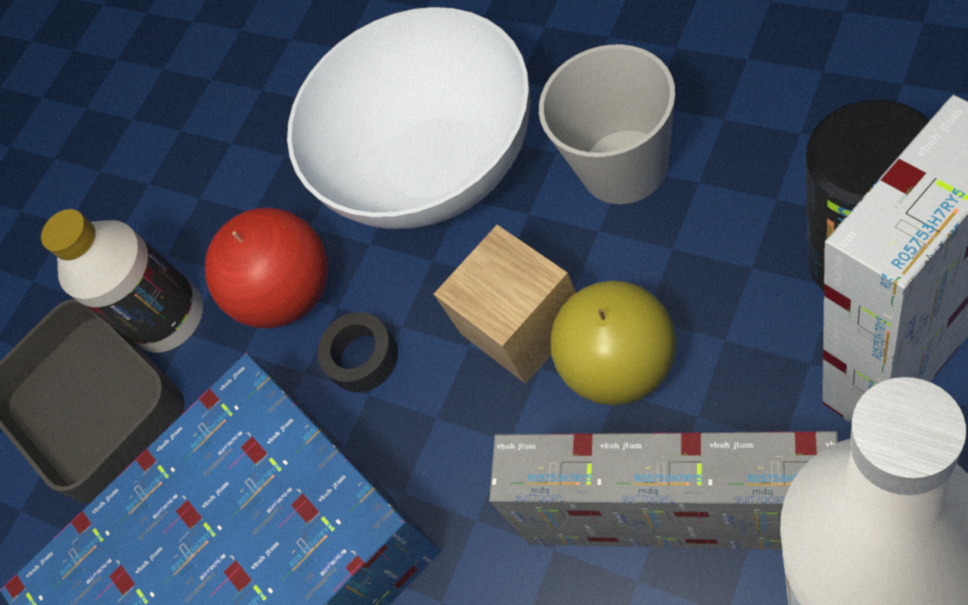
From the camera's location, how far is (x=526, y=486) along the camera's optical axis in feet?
1.788

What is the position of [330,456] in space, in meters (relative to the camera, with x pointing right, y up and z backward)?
(-0.088, -0.088, -0.612)

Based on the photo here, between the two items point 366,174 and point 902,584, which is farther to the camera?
point 366,174

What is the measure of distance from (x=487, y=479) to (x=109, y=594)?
8.99 inches

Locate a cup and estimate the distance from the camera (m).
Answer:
(612, 118), 0.725 m

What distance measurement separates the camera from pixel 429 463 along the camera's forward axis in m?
0.667

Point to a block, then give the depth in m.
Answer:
(507,302), 0.635 m

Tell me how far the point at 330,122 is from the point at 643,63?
234 mm

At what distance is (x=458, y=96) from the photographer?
781mm

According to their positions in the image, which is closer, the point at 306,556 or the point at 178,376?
the point at 306,556

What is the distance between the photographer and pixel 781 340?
64.1 centimetres

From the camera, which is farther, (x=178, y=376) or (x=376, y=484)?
(x=178, y=376)

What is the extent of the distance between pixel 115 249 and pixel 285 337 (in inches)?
5.01

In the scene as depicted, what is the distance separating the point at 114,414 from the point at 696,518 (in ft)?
1.375

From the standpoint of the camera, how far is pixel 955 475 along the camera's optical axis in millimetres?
377

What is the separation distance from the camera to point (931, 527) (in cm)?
34.8

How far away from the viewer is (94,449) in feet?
2.415

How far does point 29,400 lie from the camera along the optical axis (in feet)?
2.527

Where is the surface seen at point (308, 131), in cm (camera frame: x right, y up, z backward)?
(-12.4, 12.1, -75.6)
